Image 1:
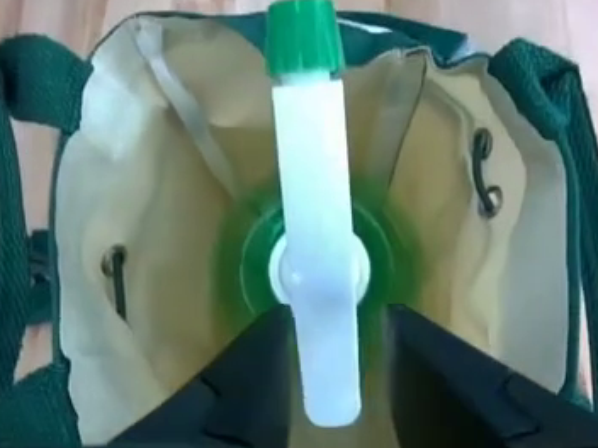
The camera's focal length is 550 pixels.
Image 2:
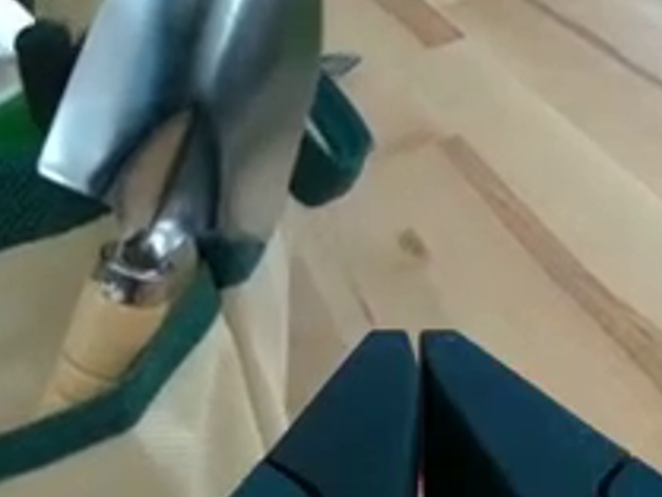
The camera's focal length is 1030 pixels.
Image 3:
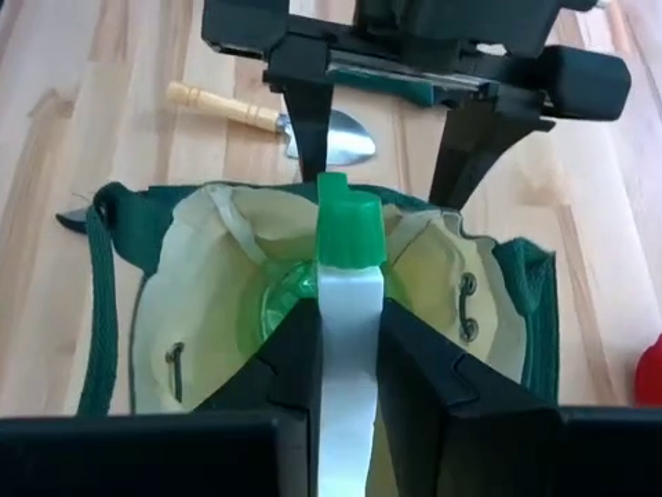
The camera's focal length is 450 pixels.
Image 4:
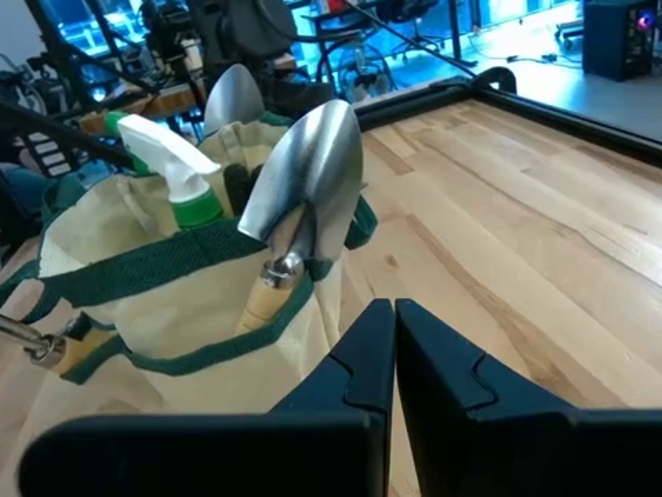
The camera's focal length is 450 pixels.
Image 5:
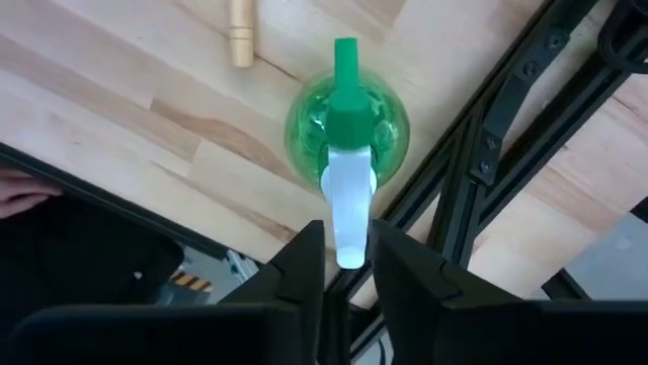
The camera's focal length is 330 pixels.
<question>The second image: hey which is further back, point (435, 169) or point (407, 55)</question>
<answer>point (407, 55)</answer>
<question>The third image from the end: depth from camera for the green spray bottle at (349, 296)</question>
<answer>9.7 centimeters</answer>
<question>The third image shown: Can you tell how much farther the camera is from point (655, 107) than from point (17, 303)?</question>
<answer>6.8 centimeters</answer>
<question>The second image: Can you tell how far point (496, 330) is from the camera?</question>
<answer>34.8 centimeters</answer>
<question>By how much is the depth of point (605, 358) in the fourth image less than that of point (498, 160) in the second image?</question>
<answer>18.2 centimeters</answer>
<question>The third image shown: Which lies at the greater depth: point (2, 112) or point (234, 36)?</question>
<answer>point (2, 112)</answer>
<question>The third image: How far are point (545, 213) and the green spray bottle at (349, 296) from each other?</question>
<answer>29.0 centimeters</answer>
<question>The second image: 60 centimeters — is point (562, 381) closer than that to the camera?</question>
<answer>yes</answer>
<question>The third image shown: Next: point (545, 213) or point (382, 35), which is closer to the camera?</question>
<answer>point (382, 35)</answer>
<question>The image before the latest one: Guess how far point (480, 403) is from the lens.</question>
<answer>5.9 centimeters</answer>
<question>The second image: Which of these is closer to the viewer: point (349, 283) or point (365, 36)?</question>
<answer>point (349, 283)</answer>
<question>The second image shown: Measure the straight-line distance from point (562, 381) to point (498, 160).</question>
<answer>14.1 centimeters</answer>
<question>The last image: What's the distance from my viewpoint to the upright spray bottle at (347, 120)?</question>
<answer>10.2 centimeters</answer>
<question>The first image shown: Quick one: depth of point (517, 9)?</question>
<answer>35.4 centimeters</answer>
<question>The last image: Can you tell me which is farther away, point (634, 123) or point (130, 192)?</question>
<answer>point (130, 192)</answer>
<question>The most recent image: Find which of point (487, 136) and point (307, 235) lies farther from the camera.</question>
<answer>point (487, 136)</answer>
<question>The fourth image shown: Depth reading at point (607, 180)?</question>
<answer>41.8 centimeters</answer>
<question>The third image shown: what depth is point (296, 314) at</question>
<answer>9.5 centimeters</answer>
